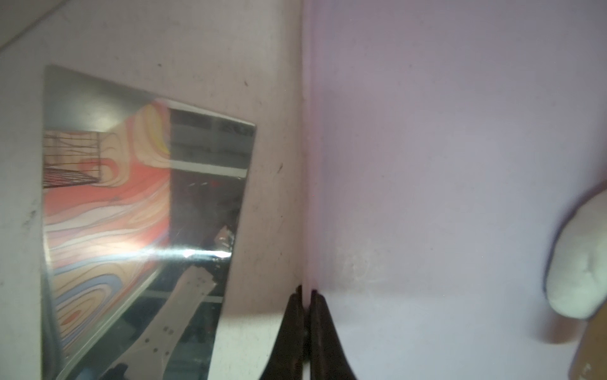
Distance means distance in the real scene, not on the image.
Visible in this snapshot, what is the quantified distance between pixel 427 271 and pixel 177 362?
0.407ft

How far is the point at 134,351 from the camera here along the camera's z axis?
0.10 m

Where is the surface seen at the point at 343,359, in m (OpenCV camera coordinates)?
(0.011, 0.046, 0.061)

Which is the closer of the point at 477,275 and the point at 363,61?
the point at 363,61

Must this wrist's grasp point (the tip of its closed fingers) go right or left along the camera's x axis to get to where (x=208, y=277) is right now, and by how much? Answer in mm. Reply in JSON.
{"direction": "left", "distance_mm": 42}

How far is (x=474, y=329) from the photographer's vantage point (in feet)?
0.36

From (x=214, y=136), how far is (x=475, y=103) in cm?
10.4

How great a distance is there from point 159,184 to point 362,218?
3.25 inches

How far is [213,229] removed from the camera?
3.47 inches

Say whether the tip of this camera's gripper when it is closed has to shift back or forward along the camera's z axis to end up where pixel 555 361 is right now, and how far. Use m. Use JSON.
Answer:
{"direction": "forward", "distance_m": 0.026}

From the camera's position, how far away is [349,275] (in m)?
0.10

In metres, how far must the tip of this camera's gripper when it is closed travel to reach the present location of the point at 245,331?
0.03

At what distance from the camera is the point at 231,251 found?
0.09 meters

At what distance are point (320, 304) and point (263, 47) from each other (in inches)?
3.65

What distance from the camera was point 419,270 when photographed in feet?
0.33

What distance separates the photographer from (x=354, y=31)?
7.5 centimetres

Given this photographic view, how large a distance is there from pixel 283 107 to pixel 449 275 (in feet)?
0.34

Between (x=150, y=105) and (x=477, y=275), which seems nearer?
(x=150, y=105)

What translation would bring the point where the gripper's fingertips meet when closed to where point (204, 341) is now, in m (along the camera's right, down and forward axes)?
(-0.047, 0.017, 0.004)

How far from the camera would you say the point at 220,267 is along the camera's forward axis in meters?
0.09

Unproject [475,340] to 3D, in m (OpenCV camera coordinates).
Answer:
(0.089, 0.075, 0.111)

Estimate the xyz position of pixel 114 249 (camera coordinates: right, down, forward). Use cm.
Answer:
(-7.6, 2.3, 8.4)

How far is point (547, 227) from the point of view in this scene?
10.0 cm

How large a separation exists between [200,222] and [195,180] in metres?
0.02

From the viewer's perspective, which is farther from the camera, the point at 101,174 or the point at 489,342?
the point at 489,342
